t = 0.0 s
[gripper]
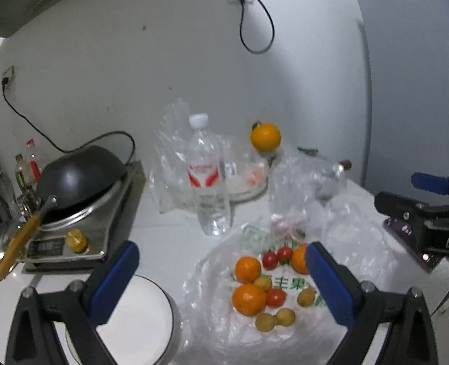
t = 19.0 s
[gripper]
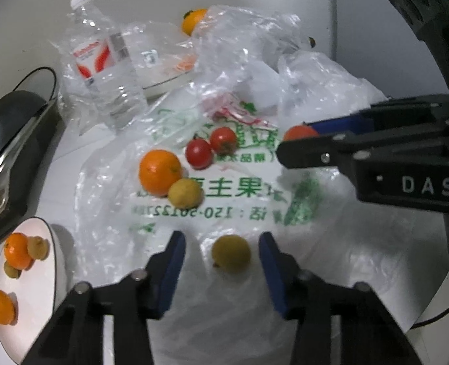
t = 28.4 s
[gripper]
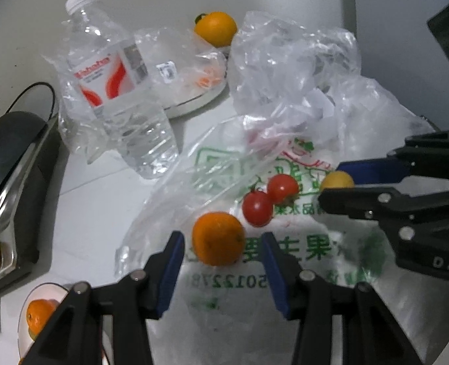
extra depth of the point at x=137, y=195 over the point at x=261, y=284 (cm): 8.6
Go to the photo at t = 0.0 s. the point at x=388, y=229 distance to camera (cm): 30.0
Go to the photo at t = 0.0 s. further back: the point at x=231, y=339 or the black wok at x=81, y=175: black wok at x=81, y=175
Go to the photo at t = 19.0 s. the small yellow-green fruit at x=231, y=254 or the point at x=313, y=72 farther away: point at x=313, y=72
